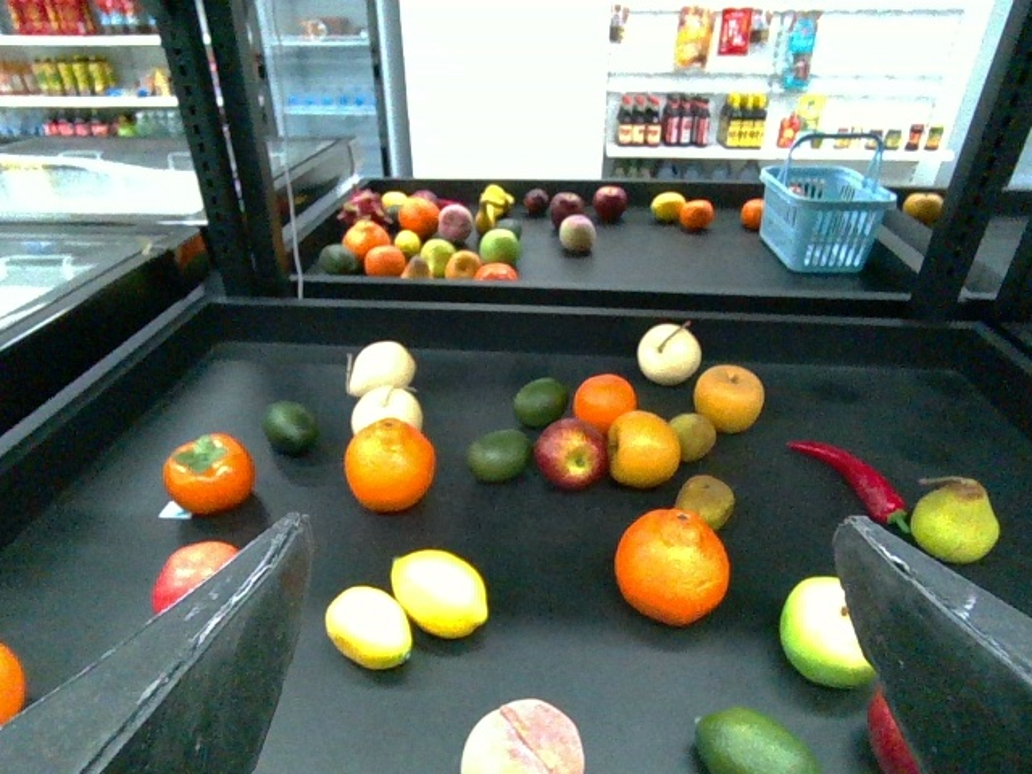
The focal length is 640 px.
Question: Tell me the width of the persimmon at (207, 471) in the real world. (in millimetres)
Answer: Approx. 91 millimetres.

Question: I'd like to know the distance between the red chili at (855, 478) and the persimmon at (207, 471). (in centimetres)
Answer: Approx. 72.2 centimetres.

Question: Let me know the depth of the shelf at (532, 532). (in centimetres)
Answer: Approx. 70.3 centimetres.

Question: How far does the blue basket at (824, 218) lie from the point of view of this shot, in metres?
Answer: Approx. 1.324 metres.

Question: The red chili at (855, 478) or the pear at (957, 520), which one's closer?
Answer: The pear.

